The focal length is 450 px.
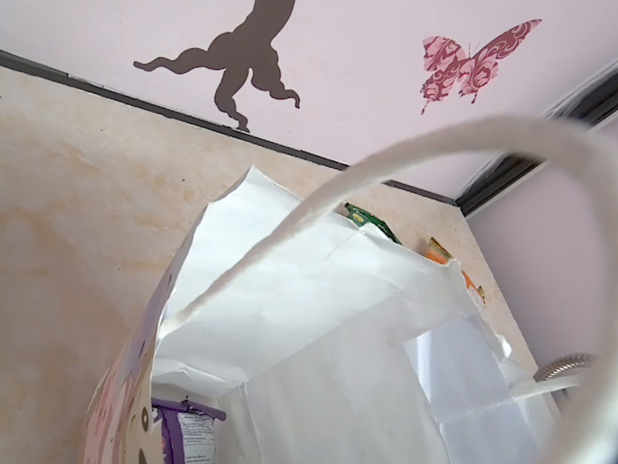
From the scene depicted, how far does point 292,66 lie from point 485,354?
1.714 ft

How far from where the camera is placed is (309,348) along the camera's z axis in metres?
0.29

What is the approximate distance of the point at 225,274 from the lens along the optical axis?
16.4 centimetres

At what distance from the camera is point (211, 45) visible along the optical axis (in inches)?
22.97

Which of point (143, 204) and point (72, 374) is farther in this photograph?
point (143, 204)

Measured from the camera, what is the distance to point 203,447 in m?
0.34

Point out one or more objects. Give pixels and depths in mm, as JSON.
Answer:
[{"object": "bag", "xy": [311, 297], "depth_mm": 243}]

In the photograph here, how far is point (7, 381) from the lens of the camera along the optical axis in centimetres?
29.8

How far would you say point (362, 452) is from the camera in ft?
0.84

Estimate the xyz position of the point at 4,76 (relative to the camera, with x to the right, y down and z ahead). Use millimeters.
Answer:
(-330, -159, 447)

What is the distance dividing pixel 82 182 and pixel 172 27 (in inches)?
8.79

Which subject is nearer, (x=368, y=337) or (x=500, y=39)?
(x=368, y=337)

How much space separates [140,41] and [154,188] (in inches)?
7.08

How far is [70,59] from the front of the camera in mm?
522

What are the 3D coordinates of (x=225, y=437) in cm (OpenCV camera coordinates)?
(-6.9, 15.6, 34.9)

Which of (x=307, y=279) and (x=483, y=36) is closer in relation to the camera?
(x=307, y=279)

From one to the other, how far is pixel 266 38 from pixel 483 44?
34.4 centimetres

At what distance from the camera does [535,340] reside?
3.017 feet
